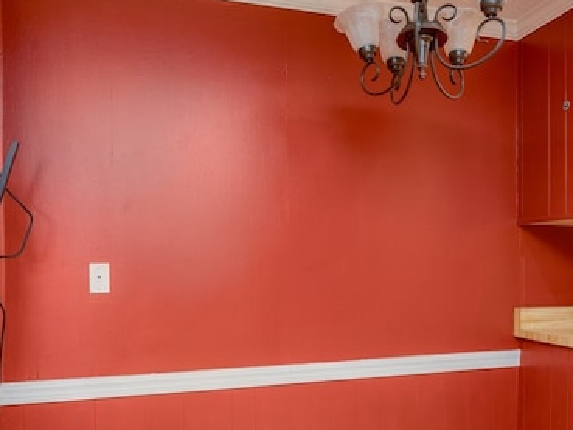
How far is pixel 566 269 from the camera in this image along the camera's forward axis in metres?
2.56

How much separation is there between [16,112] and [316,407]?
1.65 meters

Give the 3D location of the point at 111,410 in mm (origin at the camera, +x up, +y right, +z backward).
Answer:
(-754, -672, -2019)

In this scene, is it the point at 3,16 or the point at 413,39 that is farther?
the point at 3,16

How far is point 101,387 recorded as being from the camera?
2.01 m

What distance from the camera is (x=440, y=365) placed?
93.8 inches

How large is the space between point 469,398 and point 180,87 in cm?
190

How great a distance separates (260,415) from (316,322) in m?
0.45

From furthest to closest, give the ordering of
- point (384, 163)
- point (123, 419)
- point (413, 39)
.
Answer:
point (384, 163) > point (123, 419) > point (413, 39)

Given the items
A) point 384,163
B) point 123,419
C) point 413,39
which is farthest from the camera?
point 384,163

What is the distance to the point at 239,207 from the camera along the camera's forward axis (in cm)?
221

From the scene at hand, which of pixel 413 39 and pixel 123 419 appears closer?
pixel 413 39

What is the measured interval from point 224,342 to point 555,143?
1687 mm

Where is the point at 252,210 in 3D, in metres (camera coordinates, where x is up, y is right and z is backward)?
(0.01, -0.14, -2.22)

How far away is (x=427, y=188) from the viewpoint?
7.99 ft

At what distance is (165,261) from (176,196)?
0.26 metres

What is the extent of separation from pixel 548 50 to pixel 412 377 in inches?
63.5

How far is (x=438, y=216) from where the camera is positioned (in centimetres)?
244

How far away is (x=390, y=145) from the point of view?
7.90 ft

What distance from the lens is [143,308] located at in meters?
2.08

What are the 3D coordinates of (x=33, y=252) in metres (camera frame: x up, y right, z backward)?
(-0.14, -0.94, -2.02)

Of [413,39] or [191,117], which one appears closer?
[413,39]

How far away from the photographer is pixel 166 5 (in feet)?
7.22
